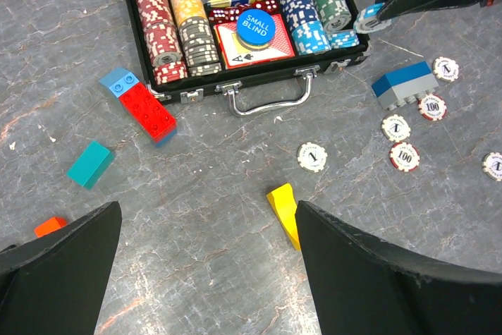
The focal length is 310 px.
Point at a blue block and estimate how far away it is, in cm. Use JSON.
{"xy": [94, 161], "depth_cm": 34.6}
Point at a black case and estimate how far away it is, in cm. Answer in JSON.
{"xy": [187, 89], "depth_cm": 36.3}
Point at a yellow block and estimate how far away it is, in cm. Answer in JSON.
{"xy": [280, 197], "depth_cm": 35.6}
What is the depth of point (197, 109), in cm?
39.6
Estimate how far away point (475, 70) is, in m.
0.441
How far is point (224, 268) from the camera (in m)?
0.354
